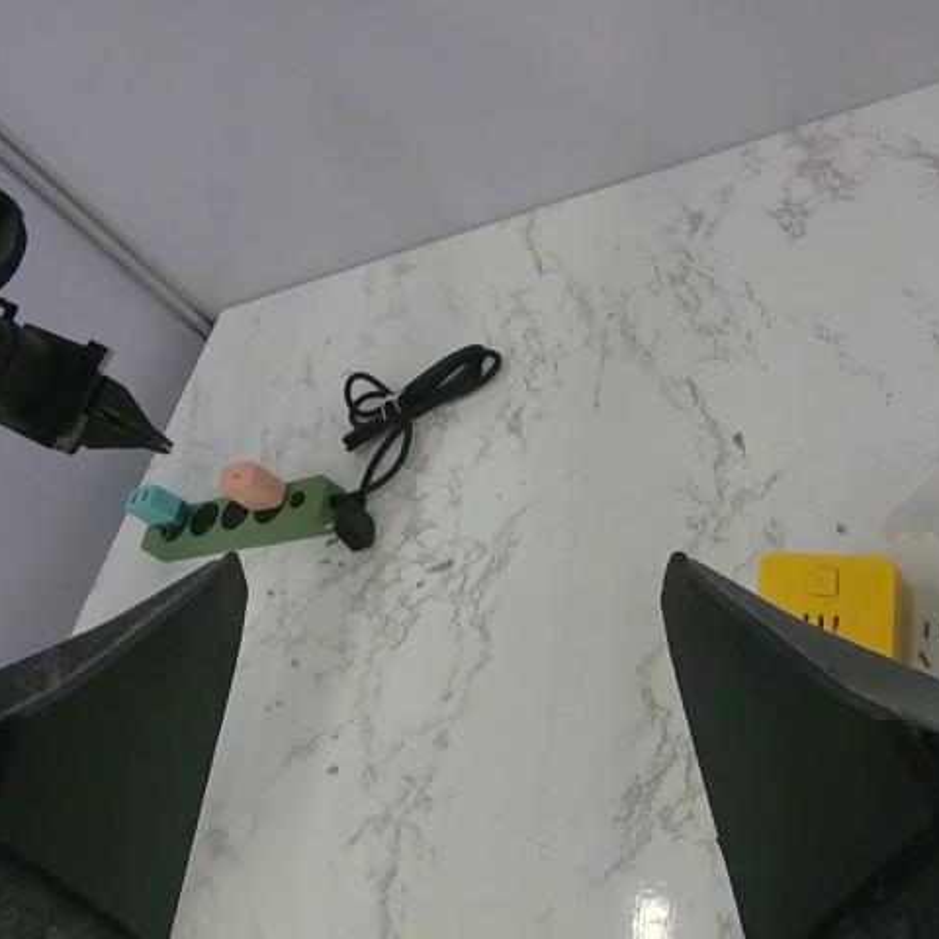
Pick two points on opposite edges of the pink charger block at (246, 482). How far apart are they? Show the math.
Real size: about 5.8 cm
Edges: (223, 468), (280, 503)
Size in pixels = sqrt((280 - 223)^2 + (503 - 468)^2) = 67 px
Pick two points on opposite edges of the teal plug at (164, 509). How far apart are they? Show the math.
Real size: about 5.9 cm
Edges: (131, 493), (187, 521)
Size in pixels = sqrt((187 - 131)^2 + (521 - 493)^2) = 63 px
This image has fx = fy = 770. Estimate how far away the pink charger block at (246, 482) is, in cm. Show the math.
Depth = focal length * real size / size in pixels = 770 * 5.8 / 67 = 66.7 cm
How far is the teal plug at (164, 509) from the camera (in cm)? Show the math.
Depth = focal length * real size / size in pixels = 770 * 5.9 / 63 = 72.1 cm
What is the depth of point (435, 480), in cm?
65.2
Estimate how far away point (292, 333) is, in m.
0.91
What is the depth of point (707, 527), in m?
0.50
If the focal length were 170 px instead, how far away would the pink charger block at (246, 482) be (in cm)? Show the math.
Depth = focal length * real size / size in pixels = 170 * 5.8 / 67 = 14.7 cm
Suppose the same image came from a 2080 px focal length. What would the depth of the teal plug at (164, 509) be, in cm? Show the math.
Depth = focal length * real size / size in pixels = 2080 * 5.9 / 63 = 194.8 cm
